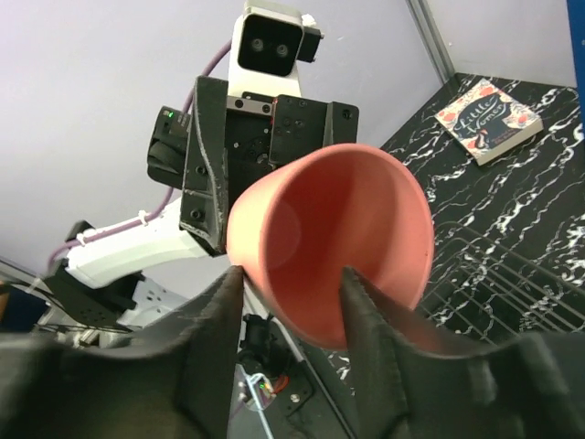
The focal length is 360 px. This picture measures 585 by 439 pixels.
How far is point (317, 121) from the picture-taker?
26.4 centimetres

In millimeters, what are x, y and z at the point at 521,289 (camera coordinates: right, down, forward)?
(340, 100, 535)

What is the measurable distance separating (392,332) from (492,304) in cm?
55.7

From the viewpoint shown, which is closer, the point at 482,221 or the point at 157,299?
the point at 157,299

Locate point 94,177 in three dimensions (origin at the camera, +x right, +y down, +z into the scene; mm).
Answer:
(-403, -91, 710)

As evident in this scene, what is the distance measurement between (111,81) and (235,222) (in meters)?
0.633

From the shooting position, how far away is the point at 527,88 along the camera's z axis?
751 millimetres

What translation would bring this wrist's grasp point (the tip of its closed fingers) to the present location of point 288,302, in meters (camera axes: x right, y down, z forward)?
(-0.002, 0.019, 0.024)

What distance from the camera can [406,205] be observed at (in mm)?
153

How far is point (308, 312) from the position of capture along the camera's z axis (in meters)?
0.161

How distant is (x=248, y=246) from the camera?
0.135 m

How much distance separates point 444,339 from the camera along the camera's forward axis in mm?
71

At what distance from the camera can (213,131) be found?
0.730 ft

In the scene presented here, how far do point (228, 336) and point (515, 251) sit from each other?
61.5 cm

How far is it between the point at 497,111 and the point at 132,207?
2.591 feet

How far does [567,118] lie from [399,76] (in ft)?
1.237

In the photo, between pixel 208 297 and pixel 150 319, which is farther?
pixel 150 319

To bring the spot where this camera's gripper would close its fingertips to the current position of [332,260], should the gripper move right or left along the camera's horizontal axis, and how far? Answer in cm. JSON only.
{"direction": "right", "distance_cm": 2.1}

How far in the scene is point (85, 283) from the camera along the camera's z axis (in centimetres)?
44.3

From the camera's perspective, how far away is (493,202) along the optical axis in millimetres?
646

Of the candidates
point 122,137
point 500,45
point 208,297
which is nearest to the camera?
point 208,297

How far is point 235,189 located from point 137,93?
0.544m

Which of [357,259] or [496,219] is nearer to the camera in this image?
[357,259]

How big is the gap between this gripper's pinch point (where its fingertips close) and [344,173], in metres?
0.050

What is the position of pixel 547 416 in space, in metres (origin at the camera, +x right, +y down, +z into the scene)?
(0.021, 0.016, 0.030)

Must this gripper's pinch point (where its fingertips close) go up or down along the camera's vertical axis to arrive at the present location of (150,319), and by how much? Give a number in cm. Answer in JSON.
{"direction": "down", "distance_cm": 12.2}

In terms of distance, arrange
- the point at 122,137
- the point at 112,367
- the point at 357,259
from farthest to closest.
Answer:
1. the point at 122,137
2. the point at 357,259
3. the point at 112,367
